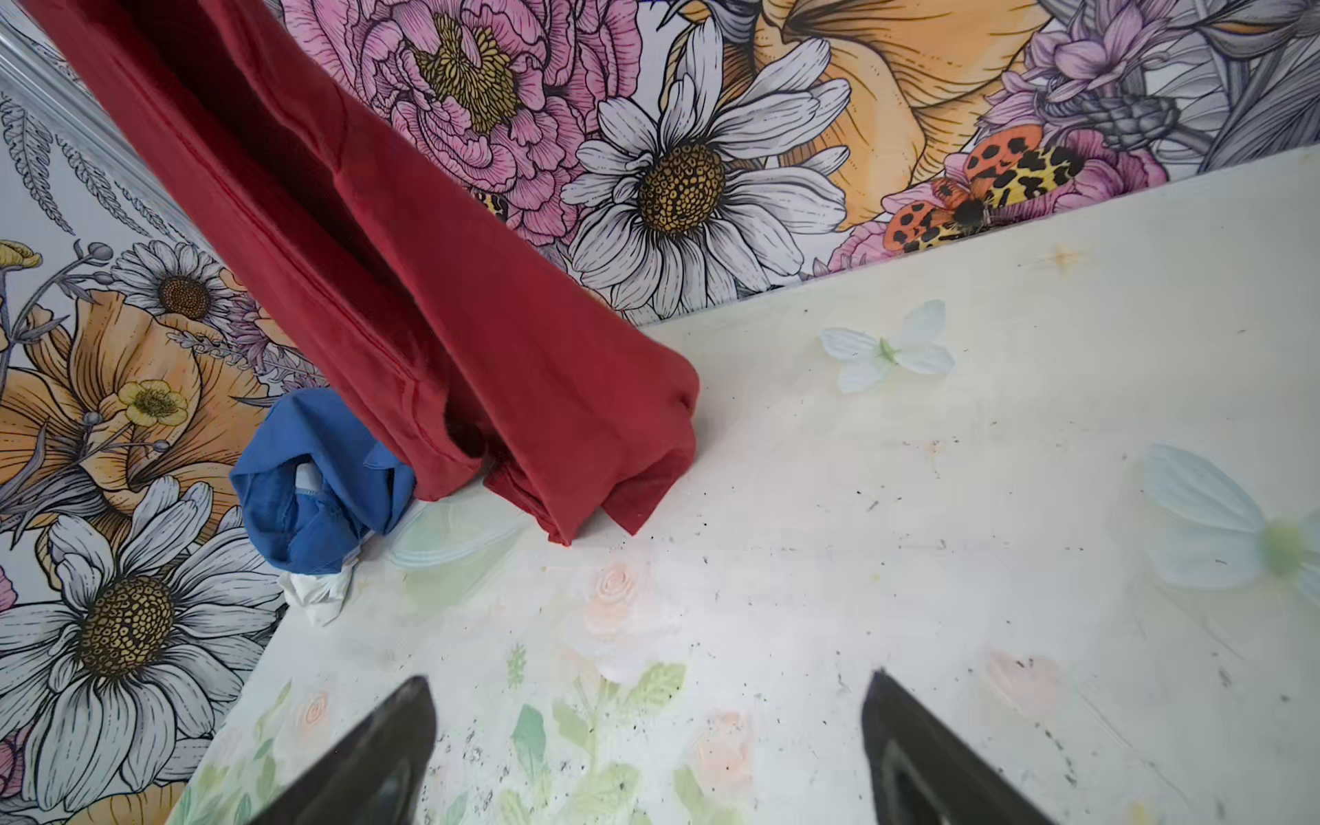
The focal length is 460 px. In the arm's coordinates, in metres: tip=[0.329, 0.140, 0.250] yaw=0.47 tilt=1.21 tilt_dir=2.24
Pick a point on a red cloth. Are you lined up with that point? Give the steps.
Red cloth: at (474, 356)
Spot straight below the gripper: (845, 790)
Offset right in the image ≈ -0.116 m
Offset up in the image ≈ 0.178 m
Image right, in the arm's axes = (cos(yaw), sin(yaw)) = (cos(0.47), sin(0.47)) = (0.892, 0.453)
Image up, in the arm's axes = (-sin(yaw), cos(yaw)) = (-0.453, 0.892)
Move = offset right · image right + offset up · image up = -0.116 · (0.892, 0.453) + 0.178 · (-0.453, 0.892) = (-0.184, 0.106) m
Target = tip + move = (0.329, 0.140) + (-0.184, 0.106) = (0.145, 0.246) m
Distance to move = √((-0.184)² + 0.106²) = 0.212 m
Lined up (within 0.02 m)? 0.212 ≥ 0.02, so no
